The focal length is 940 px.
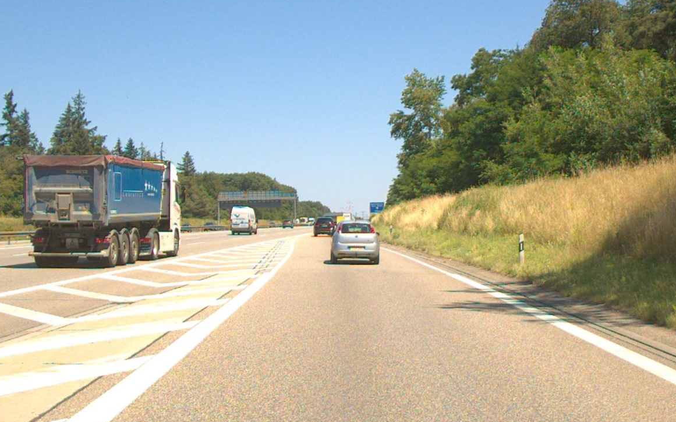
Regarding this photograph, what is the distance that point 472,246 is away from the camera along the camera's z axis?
3612 centimetres

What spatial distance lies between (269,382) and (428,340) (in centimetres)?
367

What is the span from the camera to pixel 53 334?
42.0ft

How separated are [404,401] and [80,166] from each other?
2128 cm

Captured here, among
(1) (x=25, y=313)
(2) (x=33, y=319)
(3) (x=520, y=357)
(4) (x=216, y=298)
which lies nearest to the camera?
(3) (x=520, y=357)

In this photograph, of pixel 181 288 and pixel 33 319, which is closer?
pixel 33 319

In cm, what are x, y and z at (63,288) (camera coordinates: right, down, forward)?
(-621, 167, 2152)

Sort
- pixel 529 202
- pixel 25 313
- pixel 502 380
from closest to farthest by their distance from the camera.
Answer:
1. pixel 502 380
2. pixel 25 313
3. pixel 529 202

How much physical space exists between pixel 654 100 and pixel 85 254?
1337 inches

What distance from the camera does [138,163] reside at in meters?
32.6

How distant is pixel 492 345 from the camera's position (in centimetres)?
1165

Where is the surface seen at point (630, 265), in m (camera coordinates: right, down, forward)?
(6.17, 1.09, 19.68)

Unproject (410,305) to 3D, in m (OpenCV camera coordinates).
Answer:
(1.34, 1.66, 17.26)

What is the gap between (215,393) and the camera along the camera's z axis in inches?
332

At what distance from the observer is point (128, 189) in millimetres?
31379

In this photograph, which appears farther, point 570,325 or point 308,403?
point 570,325

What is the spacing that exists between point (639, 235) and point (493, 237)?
1517 centimetres

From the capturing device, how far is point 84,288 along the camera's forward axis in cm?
2152

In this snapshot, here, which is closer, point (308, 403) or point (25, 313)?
point (308, 403)

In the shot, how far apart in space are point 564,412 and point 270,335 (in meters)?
5.85

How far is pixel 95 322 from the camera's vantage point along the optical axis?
14.3 meters

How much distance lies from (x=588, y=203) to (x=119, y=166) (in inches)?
578

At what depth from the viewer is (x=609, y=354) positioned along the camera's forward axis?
10842 mm
